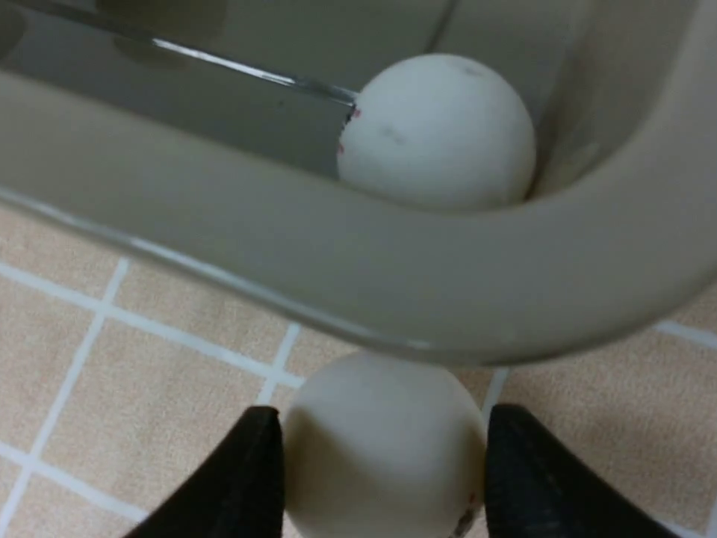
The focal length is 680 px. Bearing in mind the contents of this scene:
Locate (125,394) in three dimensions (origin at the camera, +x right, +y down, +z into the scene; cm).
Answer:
(-5.5, 2.9, 15.9)

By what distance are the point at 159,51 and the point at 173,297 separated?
74 millimetres

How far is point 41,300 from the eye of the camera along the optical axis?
0.563 feet

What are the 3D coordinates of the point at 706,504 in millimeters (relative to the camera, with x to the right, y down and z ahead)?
(67, 45, 130)

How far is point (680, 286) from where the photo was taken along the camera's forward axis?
6.5cm

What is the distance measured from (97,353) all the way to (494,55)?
0.405ft

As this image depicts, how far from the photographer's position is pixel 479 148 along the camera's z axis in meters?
0.12

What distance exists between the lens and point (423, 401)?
110mm

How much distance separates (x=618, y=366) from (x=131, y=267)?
0.12 metres

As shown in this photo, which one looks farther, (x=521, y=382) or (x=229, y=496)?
(x=521, y=382)

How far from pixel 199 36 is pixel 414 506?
0.14 metres

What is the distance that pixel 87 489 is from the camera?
0.504 ft

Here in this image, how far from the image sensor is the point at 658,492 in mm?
133

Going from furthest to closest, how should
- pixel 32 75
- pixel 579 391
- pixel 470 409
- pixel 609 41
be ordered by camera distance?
pixel 32 75
pixel 609 41
pixel 579 391
pixel 470 409

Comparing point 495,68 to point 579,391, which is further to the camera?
point 495,68

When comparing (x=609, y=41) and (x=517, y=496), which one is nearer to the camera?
(x=517, y=496)

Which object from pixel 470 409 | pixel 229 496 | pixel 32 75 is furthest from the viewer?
pixel 32 75

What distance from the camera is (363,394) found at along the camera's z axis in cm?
11.0

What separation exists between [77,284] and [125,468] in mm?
49

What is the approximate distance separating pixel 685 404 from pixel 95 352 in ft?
0.43

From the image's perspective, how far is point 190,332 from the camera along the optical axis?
0.16 metres

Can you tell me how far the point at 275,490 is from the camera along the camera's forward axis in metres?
0.11

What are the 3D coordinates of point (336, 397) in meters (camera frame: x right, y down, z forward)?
(-0.004, 0.021, 0.110)
